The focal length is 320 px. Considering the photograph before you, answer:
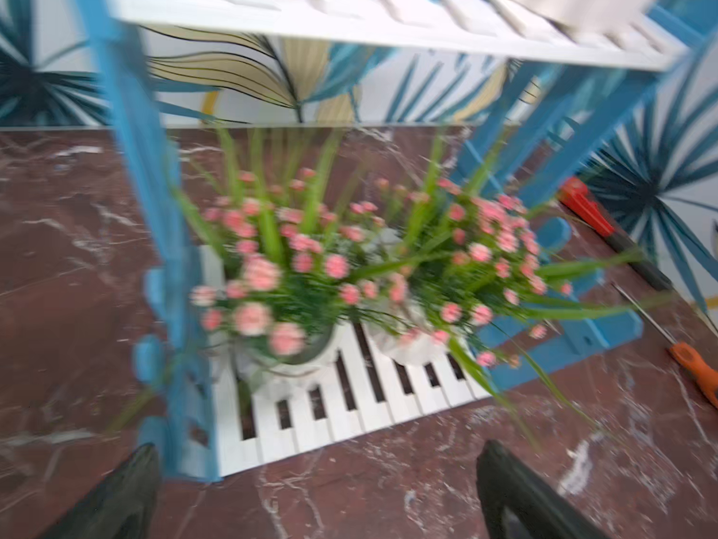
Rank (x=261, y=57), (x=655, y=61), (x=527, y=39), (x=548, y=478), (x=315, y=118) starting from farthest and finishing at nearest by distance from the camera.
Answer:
(x=315, y=118) > (x=261, y=57) > (x=548, y=478) > (x=655, y=61) > (x=527, y=39)

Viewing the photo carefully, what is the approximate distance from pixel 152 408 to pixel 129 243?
17.4 centimetres

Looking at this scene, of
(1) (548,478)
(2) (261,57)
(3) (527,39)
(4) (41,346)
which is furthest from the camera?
(2) (261,57)

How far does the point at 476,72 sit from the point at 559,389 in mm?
526

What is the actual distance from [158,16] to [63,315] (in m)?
0.310

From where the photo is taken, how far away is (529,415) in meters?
0.379

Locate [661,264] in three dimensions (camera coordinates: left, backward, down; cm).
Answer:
(-52.1, -63.5, -0.7)

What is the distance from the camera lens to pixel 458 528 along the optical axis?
29.8 cm

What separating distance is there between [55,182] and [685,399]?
0.818m

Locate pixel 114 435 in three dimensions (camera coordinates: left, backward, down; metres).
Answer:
(0.205, -0.243, 0.130)

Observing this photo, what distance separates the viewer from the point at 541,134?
11.40 inches

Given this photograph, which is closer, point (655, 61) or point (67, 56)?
point (655, 61)

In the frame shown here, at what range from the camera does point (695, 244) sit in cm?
59.3

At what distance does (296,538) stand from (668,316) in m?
0.597

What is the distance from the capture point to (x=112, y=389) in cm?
25.8

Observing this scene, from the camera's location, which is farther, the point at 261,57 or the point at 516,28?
the point at 261,57

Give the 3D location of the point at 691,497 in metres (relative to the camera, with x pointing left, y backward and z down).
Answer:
(-0.349, -0.389, 0.228)

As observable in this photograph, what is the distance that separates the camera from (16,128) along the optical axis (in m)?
0.356

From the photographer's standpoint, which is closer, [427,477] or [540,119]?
[540,119]

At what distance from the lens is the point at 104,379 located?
0.852 ft

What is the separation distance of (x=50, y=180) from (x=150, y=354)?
36.6 cm

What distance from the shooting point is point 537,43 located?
0.509ft

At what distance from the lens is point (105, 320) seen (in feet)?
0.929
